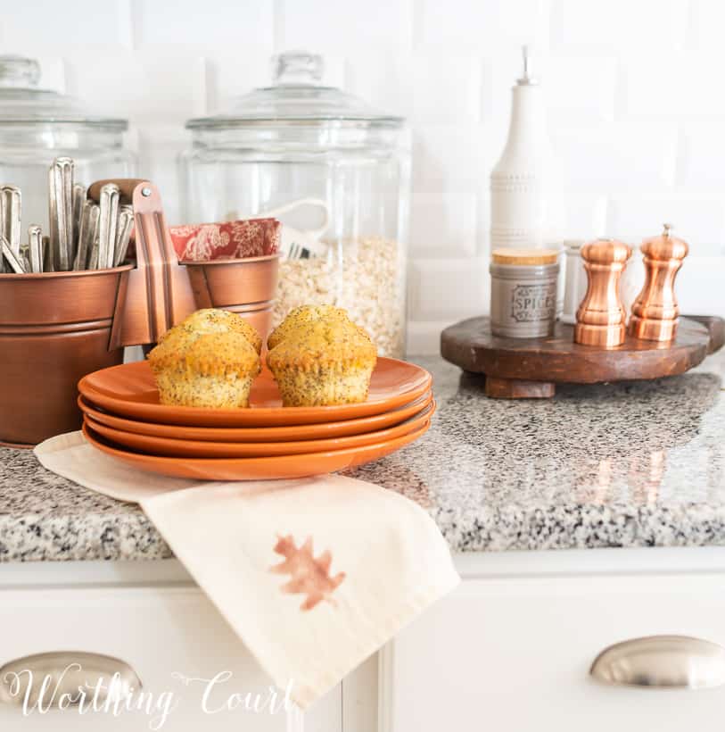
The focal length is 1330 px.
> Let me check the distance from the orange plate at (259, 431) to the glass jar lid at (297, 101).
about 40.7 centimeters
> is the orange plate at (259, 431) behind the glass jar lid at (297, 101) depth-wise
no
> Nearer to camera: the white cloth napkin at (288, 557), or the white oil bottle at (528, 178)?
the white cloth napkin
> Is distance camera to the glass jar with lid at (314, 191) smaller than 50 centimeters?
no
